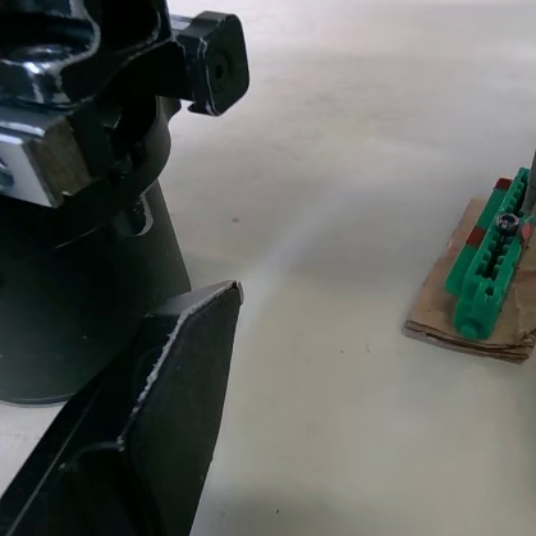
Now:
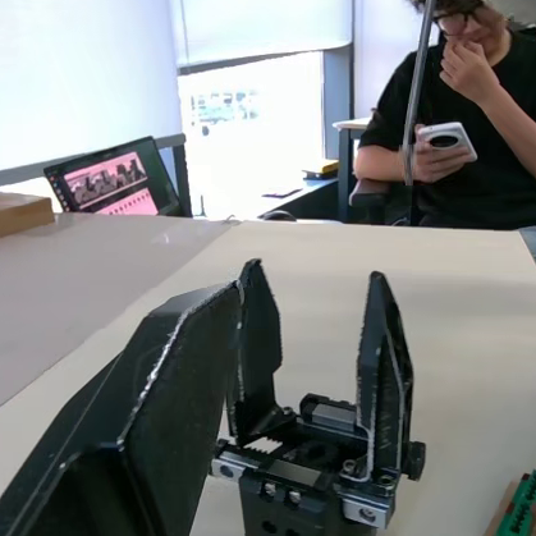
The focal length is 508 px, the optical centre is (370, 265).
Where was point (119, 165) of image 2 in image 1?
out of view
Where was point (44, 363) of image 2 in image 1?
out of view
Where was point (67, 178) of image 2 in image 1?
out of view
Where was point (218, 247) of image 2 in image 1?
out of view
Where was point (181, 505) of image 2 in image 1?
on the gripper
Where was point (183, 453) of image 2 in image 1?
on the gripper
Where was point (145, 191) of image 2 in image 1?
out of view
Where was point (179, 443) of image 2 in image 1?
on the gripper
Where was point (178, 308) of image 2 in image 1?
on the gripper
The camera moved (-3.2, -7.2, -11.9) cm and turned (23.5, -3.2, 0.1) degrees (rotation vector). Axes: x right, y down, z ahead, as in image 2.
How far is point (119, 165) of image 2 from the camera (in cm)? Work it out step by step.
Same point in image 1: out of view, so can't triangulate
Estimated depth ≈ 93.3 cm
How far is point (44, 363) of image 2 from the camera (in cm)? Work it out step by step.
Same point in image 1: out of view, so can't triangulate
Estimated depth ≈ 35.2 cm
